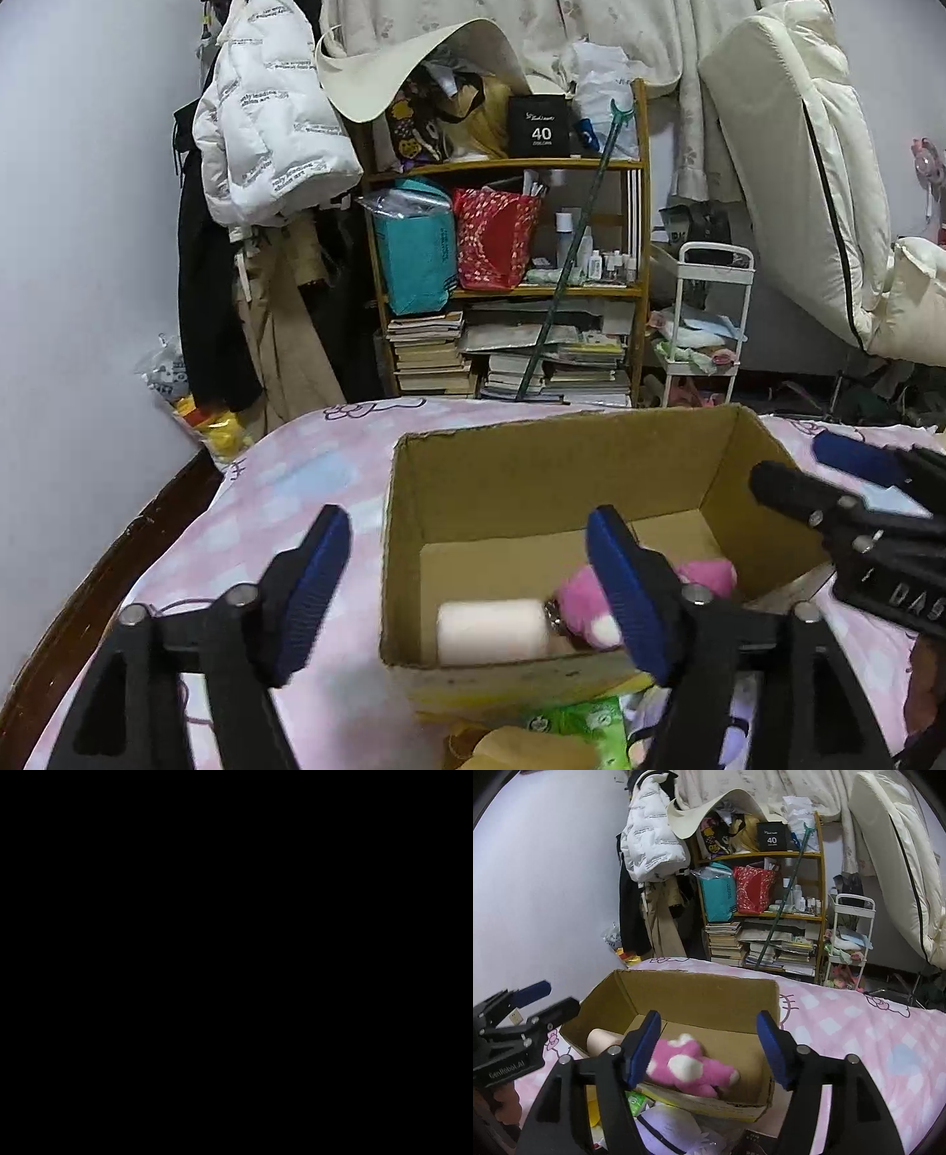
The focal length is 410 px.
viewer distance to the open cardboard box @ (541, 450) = 251 mm
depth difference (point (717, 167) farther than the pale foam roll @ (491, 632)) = 736 mm
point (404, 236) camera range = 886 mm
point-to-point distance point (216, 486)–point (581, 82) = 1505 mm
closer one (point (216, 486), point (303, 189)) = point (303, 189)
